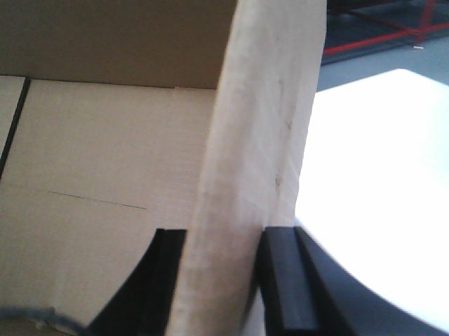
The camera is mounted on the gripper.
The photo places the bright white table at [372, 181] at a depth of 67 cm.
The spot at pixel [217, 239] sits 7 cm from the camera.
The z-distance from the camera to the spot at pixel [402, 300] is 52 cm.
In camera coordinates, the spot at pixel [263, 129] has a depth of 10 cm.
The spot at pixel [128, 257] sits 33 cm from the camera.
